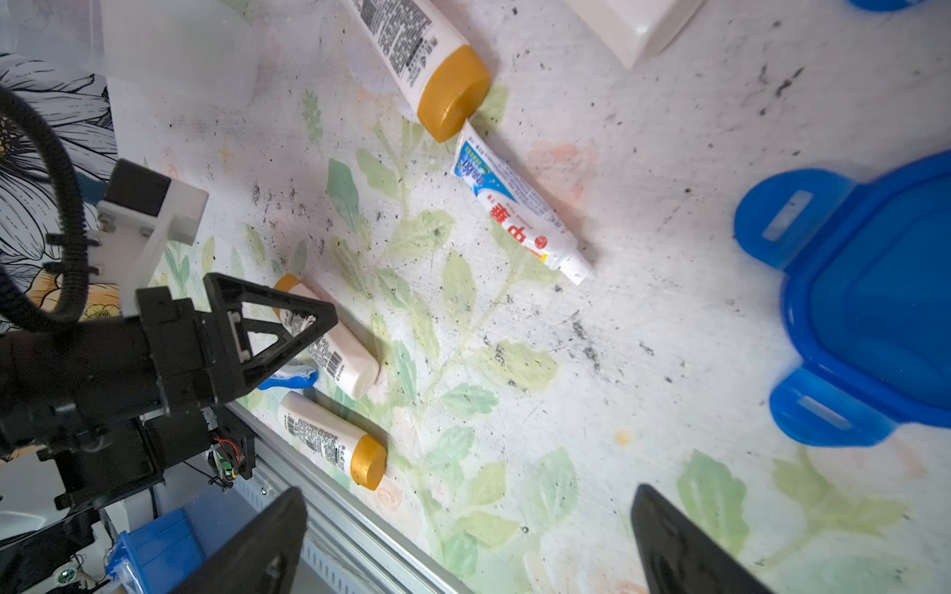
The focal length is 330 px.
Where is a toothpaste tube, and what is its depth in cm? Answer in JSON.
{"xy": [519, 206], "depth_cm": 17.6}
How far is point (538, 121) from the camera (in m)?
0.176
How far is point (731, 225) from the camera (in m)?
0.143
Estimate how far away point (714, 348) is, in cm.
15.3
